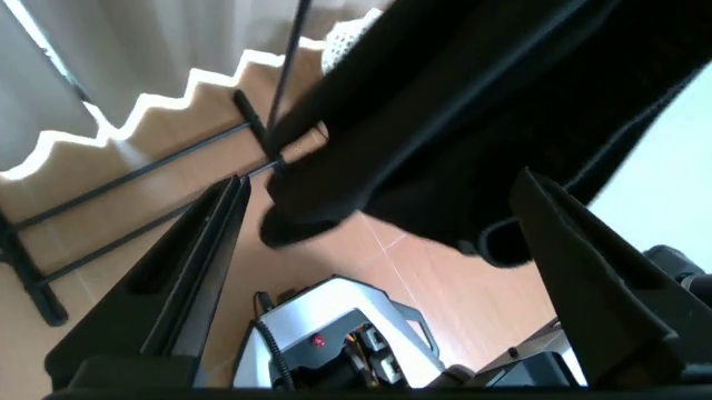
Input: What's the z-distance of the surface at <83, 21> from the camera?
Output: It's about 732 mm away.
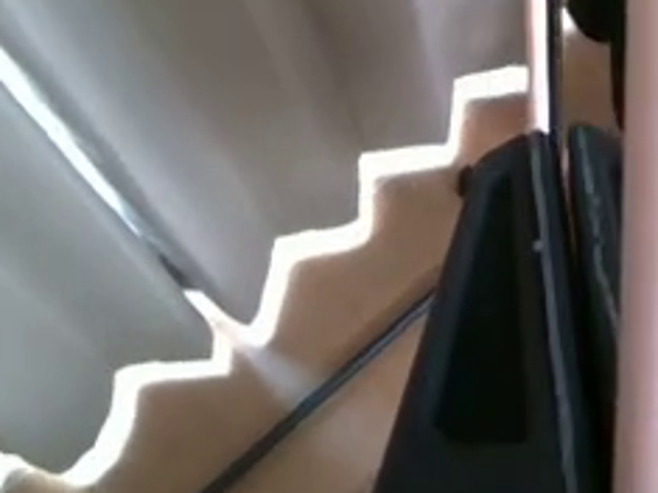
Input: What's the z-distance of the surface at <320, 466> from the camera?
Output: It's about 1247 mm away.
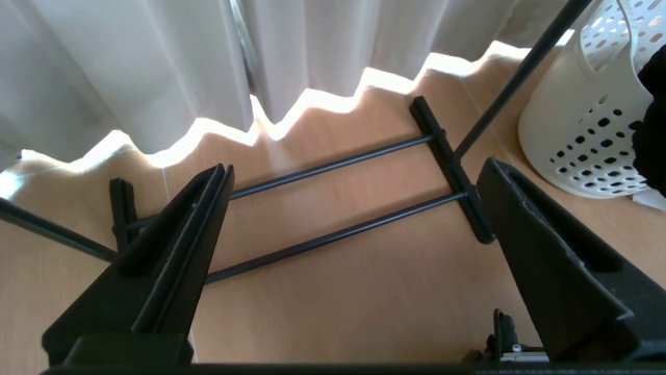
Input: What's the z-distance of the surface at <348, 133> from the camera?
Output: It's about 881 mm away.
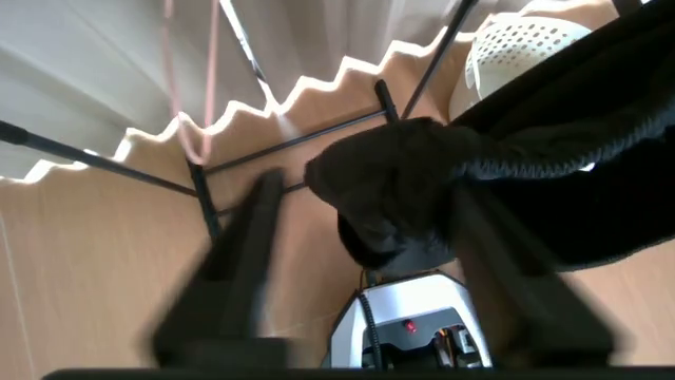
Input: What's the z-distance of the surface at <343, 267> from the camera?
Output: It's about 1232 mm away.
